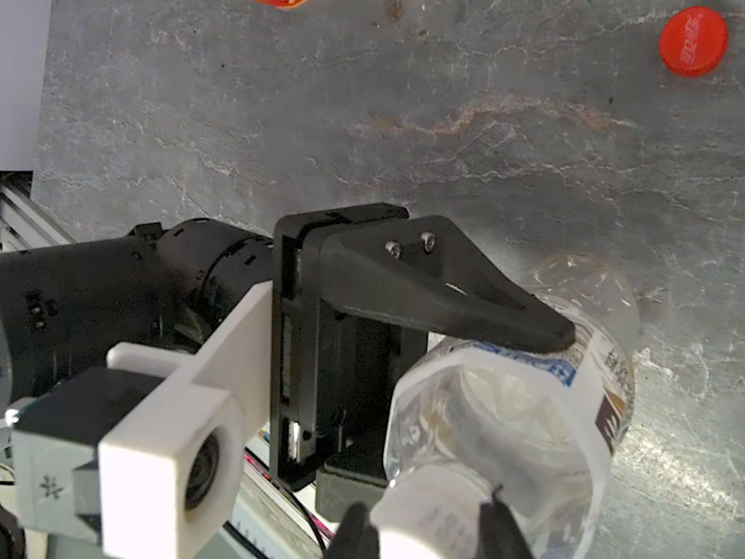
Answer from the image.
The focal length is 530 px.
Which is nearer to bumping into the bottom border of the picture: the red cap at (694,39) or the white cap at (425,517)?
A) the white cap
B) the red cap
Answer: A)
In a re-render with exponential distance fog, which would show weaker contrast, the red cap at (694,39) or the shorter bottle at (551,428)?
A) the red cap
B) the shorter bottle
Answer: A)
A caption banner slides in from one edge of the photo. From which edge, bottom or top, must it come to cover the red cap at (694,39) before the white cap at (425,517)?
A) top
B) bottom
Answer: A)
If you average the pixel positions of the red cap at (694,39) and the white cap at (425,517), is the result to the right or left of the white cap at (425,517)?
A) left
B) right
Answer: B)
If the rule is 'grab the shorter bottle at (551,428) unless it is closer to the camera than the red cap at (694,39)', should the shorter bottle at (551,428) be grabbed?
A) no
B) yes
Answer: A)
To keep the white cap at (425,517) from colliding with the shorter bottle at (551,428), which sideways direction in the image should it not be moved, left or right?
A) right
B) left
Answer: A)
